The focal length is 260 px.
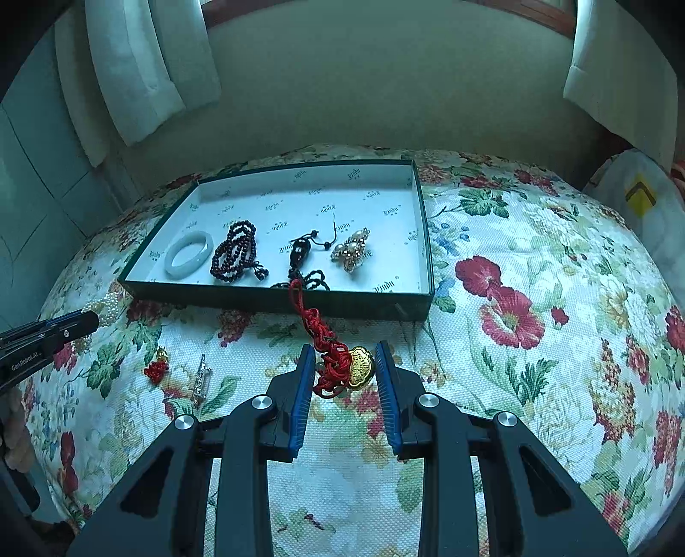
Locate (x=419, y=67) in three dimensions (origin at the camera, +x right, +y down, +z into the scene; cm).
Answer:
(14.4, -42.8, 36.3)

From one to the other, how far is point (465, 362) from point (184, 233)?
1.192 ft

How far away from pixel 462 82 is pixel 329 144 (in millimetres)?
312

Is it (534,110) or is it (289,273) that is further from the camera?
(534,110)

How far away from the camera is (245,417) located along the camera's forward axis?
66 millimetres

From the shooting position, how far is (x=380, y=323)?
197 millimetres

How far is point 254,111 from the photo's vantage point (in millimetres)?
455

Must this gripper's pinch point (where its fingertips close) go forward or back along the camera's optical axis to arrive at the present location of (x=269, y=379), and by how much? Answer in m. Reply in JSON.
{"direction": "forward", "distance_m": 0.047}

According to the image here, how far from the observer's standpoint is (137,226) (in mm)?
368

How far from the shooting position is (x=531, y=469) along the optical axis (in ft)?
0.14

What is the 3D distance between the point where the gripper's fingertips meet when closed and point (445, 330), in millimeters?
93

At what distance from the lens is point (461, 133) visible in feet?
1.51

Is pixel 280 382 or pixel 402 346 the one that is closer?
pixel 280 382

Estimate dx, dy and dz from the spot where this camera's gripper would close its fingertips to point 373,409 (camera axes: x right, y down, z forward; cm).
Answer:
(1.7, 4.2, 2.7)

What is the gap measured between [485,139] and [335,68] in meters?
0.35

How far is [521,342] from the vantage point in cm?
16.9

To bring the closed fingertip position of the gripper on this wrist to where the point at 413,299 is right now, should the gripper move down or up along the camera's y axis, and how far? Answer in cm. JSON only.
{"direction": "up", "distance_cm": 2.8}

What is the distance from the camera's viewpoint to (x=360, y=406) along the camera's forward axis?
0.519ft

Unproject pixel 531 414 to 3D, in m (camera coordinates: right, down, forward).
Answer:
(0.129, 0.089, 0.132)

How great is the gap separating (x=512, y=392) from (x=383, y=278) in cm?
13.9

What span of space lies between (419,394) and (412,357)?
4.05 inches

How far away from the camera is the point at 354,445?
14.2 centimetres

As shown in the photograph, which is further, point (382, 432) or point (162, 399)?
point (162, 399)

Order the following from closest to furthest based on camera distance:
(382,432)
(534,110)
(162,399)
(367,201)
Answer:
(382,432)
(162,399)
(367,201)
(534,110)

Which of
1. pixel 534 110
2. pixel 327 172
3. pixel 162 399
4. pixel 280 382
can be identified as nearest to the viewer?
pixel 280 382

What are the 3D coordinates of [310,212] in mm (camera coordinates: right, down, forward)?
(-41, -87, 296)

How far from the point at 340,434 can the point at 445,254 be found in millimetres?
180
